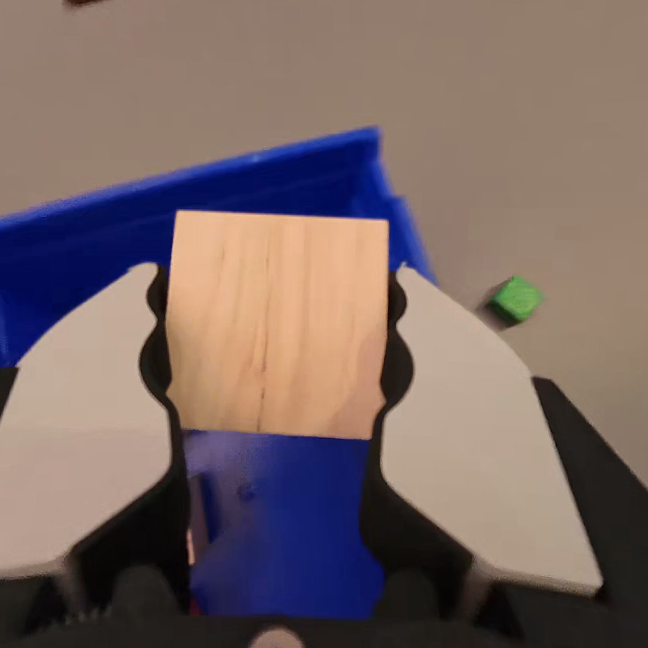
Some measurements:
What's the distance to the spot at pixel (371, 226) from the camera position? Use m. Estimated at 0.121 meters.
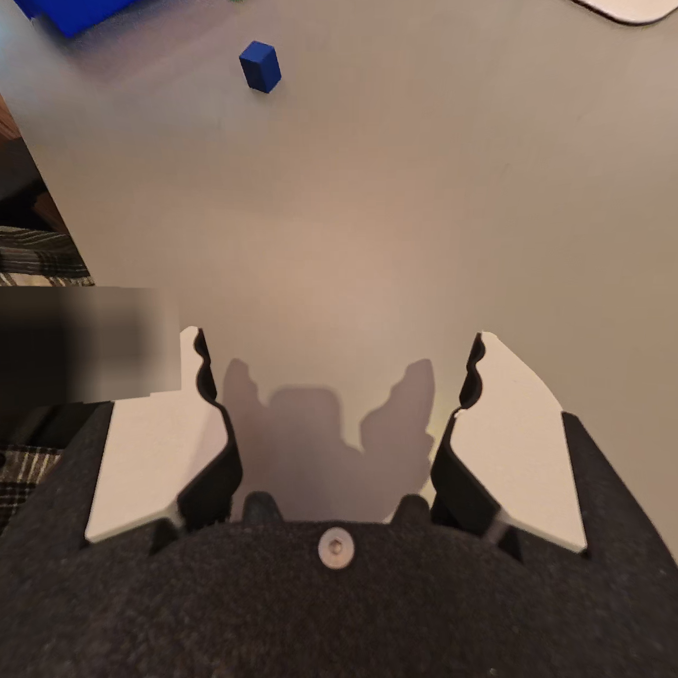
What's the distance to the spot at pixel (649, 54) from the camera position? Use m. Estimated at 0.264 meters.
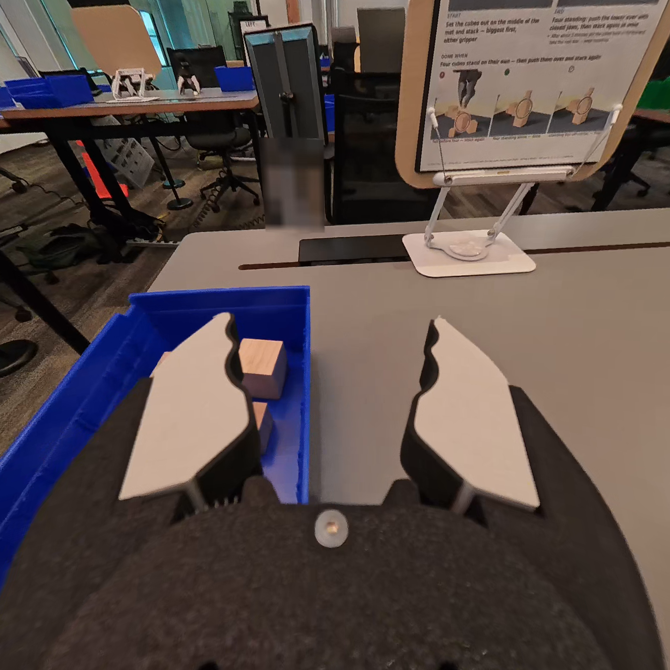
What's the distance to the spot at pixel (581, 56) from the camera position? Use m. Estimated at 0.364 meters.
